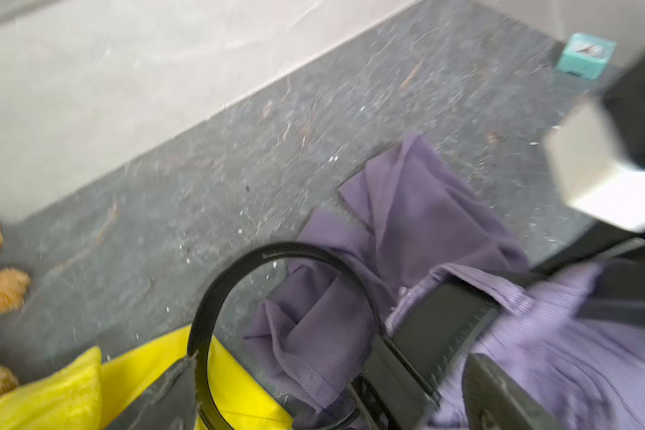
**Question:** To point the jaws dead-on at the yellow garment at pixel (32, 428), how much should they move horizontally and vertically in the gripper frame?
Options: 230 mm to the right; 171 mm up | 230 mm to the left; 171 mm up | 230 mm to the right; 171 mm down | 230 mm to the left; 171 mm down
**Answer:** 230 mm to the left; 171 mm down

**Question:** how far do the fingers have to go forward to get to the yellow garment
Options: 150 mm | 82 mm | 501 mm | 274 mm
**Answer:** 82 mm

